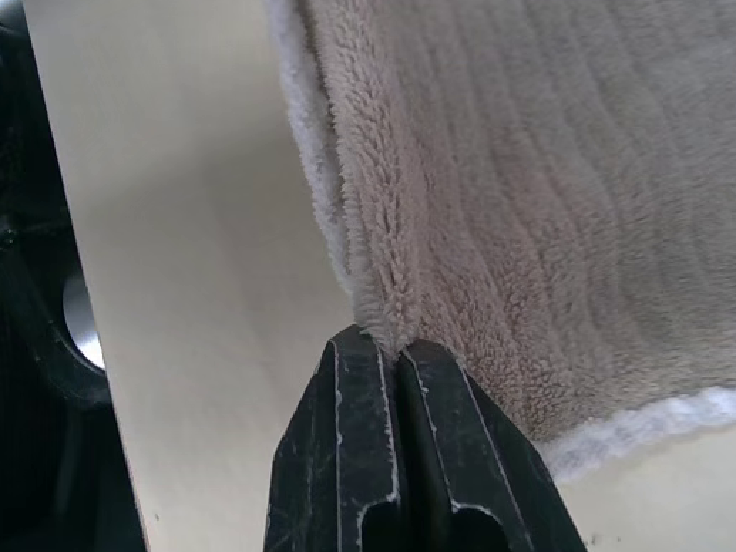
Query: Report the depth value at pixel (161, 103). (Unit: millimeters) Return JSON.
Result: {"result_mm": 187}
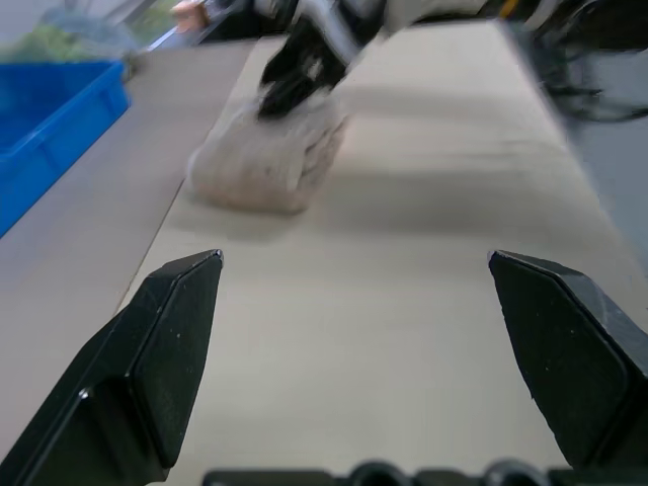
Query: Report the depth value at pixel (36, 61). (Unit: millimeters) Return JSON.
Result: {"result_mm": 551}
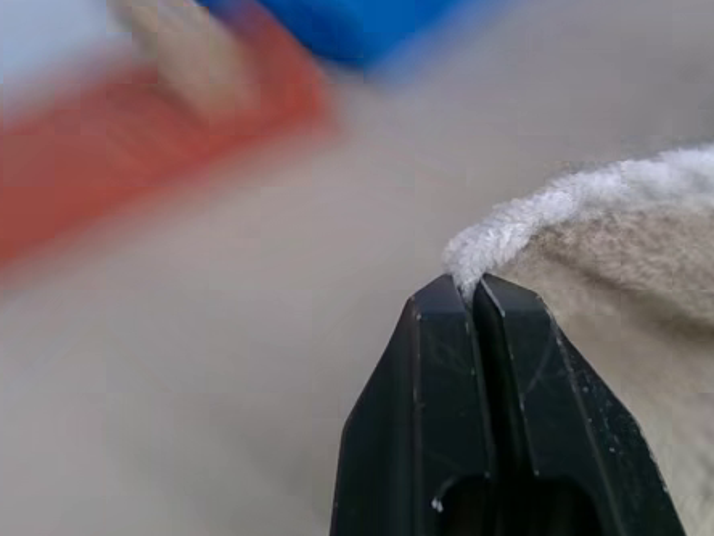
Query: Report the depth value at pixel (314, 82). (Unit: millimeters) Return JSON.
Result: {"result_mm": 361}
